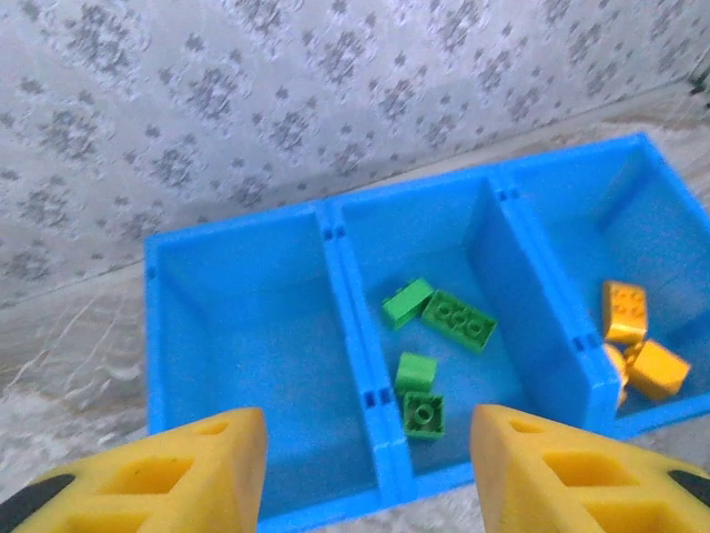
Suppose the green plastic brick at (447,313) was the goal and the gripper had been traveling to the right as the camera sees it. Has it overshot or stopped short?
A. overshot
B. stopped short
B. stopped short
After a horizontal flip of the picture, would the green plastic brick at (447,313) sit further to the right or left than the small yellow brick at (625,300)?
A. left
B. right
B. right
Seen from the wrist camera, if a straight sideways move brings the gripper against the small yellow brick at (625,300), which side of the small yellow brick at (625,300), right or left, gets touched?
A. left
B. right
A. left
